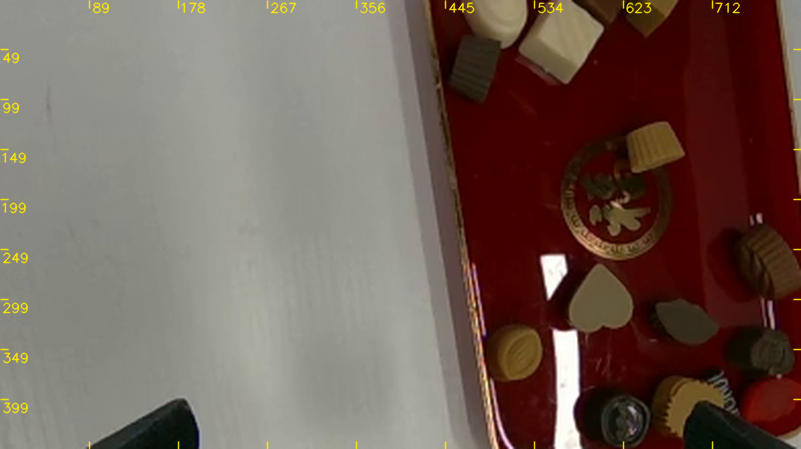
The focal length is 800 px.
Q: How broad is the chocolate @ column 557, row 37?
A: I'd estimate 26 mm.
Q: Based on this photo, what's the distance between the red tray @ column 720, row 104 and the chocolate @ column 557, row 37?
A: 91 mm
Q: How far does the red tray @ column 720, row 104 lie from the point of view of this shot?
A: Its depth is about 368 mm.
